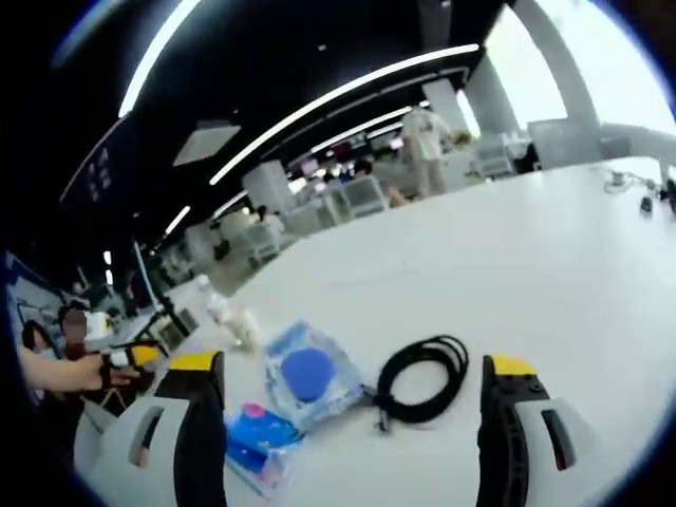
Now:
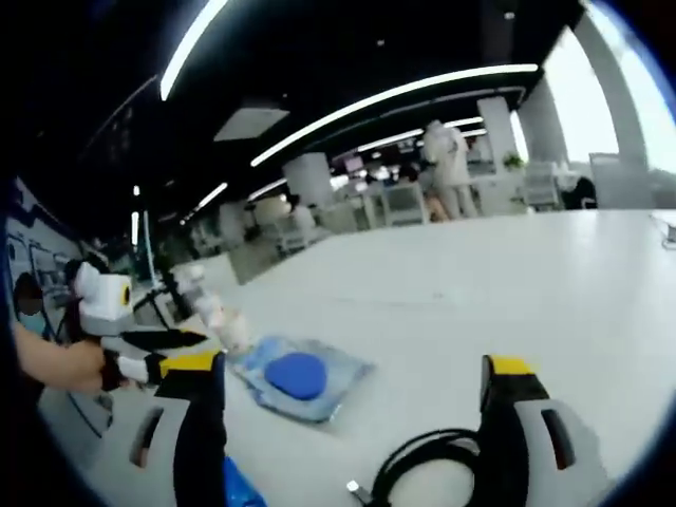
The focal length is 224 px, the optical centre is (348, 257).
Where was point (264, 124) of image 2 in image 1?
[219, 142]
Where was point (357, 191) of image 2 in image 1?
[317, 192]
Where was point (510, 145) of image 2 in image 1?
[459, 123]
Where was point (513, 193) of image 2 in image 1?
[467, 168]
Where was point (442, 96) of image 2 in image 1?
[387, 87]
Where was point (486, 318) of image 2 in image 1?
[435, 270]
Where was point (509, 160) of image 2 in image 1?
[459, 137]
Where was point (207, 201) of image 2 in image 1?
[173, 227]
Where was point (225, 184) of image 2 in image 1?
[188, 207]
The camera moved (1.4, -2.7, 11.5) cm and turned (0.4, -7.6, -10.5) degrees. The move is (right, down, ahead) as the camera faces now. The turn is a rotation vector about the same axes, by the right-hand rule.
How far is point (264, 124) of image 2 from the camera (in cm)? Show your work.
Match in image 1: (219, 142)
Lens distortion: too large to triangulate
Depth by eye: about 292.1 cm
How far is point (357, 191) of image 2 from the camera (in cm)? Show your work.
Match in image 1: (317, 192)
Lens distortion: small
Corrected for the turn = (317, 192) rotated by (-0.4, 7.6, 10.5) degrees = (359, 192)
Disparity in x = 359 - 357 = 2 px, too small to triangulate
Depth by eye: about 371.3 cm
